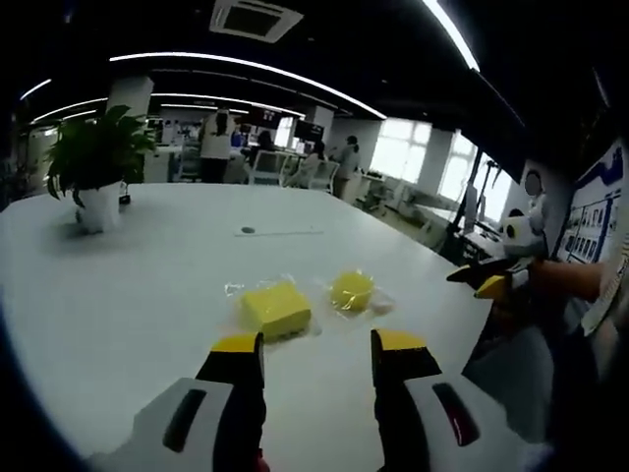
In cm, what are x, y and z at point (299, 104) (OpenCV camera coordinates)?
(-64.3, -449.2, 605.6)

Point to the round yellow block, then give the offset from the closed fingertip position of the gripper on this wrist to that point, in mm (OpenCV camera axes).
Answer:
(352, 289), offset (66, 48, 254)

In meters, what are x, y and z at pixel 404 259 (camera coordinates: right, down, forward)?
(0.295, 0.076, 0.667)

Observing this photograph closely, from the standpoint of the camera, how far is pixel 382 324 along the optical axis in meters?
0.356

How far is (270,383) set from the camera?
0.674 feet

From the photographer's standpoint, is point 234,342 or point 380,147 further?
point 380,147

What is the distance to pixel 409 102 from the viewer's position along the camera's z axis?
372.4 centimetres

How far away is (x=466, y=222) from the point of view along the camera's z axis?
80.5 cm

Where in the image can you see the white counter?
[118, 286]

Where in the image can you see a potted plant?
(93, 167)

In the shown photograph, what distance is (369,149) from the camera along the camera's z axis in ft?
18.691

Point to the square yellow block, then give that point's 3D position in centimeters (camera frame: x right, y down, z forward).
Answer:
(275, 308), at (-6.1, 10.2, 28.2)

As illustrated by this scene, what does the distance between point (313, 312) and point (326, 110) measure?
23.431 feet

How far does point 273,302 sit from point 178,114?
23.516 feet

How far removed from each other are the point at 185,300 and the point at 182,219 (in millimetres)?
352

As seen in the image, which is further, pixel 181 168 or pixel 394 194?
pixel 394 194

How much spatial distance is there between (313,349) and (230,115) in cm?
289.9

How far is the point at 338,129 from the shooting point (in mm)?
6443

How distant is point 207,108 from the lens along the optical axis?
4.975m

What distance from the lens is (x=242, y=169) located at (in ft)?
9.451

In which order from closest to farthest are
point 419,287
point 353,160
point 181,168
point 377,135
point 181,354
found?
point 181,354
point 419,287
point 181,168
point 353,160
point 377,135
